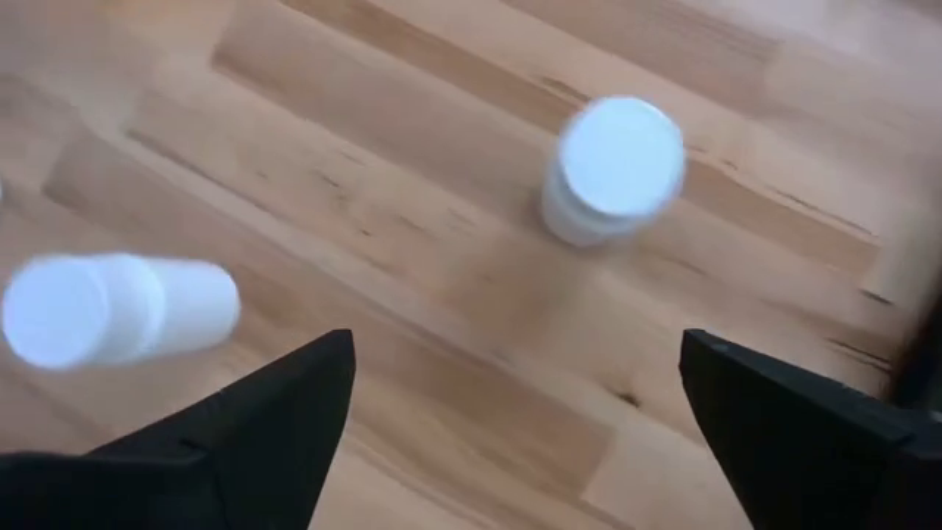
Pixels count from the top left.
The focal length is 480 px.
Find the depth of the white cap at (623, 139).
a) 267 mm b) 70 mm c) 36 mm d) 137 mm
d
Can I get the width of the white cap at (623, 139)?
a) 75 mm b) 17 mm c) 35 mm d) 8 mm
c
